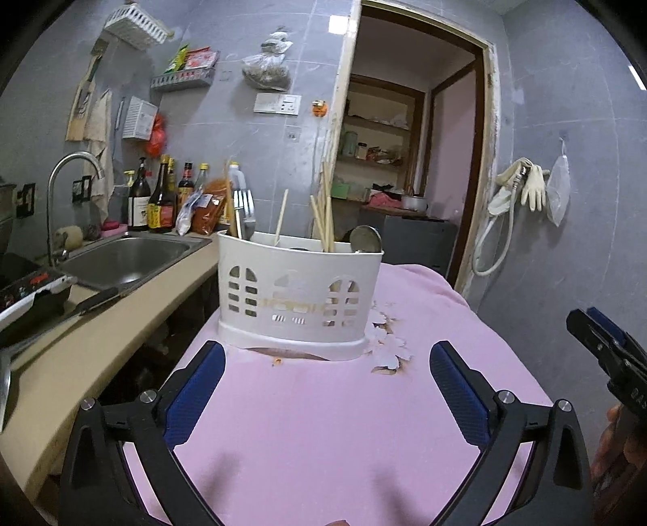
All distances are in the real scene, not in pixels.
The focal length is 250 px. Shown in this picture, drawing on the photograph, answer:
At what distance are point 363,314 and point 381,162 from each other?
6.985 feet

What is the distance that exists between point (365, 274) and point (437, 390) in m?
0.161

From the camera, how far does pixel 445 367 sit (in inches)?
3.55

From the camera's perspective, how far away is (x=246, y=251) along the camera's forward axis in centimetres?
24.3

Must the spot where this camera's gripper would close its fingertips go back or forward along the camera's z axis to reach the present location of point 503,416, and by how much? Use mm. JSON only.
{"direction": "back", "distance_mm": 77}

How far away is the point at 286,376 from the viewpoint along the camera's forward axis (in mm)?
243

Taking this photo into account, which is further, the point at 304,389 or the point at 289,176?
the point at 289,176

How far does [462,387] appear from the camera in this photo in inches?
2.93

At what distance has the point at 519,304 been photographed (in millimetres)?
780

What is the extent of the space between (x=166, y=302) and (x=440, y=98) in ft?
7.515

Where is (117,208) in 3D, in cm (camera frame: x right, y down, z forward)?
(-74.8, -23.2, 64.1)

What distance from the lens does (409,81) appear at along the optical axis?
67.64 inches

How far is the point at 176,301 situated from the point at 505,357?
53.4 centimetres

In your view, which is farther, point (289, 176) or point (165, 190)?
point (289, 176)

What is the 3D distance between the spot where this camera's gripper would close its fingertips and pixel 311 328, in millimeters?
139

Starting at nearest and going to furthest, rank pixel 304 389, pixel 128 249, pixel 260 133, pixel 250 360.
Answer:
pixel 304 389, pixel 250 360, pixel 128 249, pixel 260 133

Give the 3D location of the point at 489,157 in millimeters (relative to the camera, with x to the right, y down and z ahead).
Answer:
(756, -531, 869)

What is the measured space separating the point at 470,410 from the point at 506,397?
1.4cm

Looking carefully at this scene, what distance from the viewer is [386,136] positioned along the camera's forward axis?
204.4cm

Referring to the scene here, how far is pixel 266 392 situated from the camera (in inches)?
8.51

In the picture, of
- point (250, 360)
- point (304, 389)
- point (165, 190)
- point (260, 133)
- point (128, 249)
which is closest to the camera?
point (304, 389)

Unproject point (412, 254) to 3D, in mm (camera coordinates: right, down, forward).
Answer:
(501, -105, 1365)

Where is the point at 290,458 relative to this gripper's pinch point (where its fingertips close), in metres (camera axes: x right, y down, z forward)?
(-0.026, 0.107, 0.019)

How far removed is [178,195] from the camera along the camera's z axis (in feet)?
2.587

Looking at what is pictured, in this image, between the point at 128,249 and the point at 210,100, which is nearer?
the point at 128,249

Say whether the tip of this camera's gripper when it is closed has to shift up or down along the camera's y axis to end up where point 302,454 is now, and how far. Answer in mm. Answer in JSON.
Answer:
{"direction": "down", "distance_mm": 106}

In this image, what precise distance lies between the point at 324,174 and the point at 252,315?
728 millimetres
